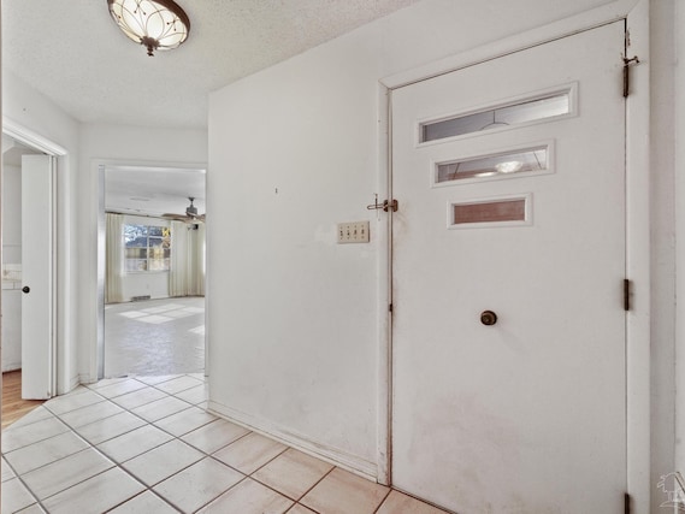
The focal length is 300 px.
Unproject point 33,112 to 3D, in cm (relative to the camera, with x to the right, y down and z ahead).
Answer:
(-243, -114, 233)

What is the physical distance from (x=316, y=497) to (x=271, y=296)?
1.16 meters

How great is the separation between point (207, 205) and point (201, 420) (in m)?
1.67

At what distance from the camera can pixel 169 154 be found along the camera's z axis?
303 cm

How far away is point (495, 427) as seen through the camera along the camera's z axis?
1326mm

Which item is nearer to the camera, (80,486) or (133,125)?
(80,486)

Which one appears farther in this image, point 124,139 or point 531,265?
point 124,139

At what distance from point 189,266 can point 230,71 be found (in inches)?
339

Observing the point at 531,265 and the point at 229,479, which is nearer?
the point at 531,265

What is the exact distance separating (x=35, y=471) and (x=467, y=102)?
303 cm

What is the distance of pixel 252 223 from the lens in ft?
7.17

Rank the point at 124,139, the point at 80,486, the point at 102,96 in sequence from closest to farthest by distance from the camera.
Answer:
1. the point at 80,486
2. the point at 102,96
3. the point at 124,139

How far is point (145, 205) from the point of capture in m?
7.22

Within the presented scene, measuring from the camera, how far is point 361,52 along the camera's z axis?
1.72 m

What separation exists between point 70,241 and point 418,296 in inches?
126

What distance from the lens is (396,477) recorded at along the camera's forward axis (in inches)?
62.0

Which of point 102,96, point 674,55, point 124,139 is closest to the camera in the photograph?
point 674,55

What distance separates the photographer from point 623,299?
44.1 inches

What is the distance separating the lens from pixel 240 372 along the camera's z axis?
2.23 meters

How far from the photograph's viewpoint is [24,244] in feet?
8.54

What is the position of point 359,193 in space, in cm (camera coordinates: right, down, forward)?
(10, -37, 173)

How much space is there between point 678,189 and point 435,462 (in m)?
1.48

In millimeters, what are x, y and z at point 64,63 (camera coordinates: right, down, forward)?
(-1915, -1333, 2041)
